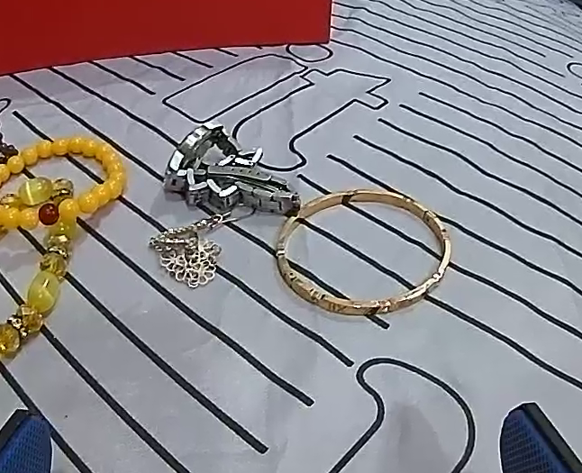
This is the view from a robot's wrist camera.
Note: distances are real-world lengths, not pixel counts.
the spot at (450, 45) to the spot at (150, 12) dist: 17.6 cm
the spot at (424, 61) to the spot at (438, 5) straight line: 10.2 cm
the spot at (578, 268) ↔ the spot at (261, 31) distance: 20.6 cm
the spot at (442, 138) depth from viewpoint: 24.1 cm
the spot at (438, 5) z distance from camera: 36.8 cm
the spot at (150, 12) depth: 27.4 cm
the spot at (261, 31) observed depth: 29.6 cm
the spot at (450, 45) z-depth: 31.8 cm
